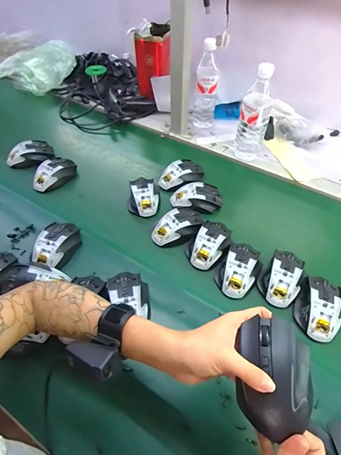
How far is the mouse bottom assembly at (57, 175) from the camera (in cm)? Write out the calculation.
Edges: (32, 186), (76, 164)
Actual size ≈ 12.1 cm
Apparent size = √((76 - 32)² + (186 - 164)²) = 49 px
Focal length ≈ 290 px
Distance = focal length · actual size / apparent size = 290 · 12.1 / 49 = 71.6 cm
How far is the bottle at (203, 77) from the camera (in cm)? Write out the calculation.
Edges: (211, 37), (201, 128)
Actual size ≈ 25.3 cm
Apparent size = √((211 - 201)² + (128 - 37)²) = 92 px
Distance = focal length · actual size / apparent size = 290 · 25.3 / 92 = 79.8 cm
